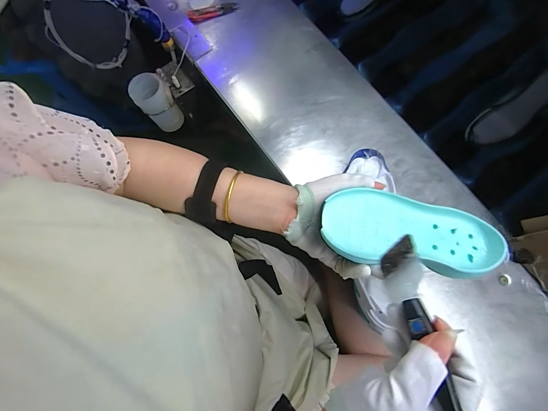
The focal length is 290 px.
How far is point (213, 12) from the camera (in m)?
0.58
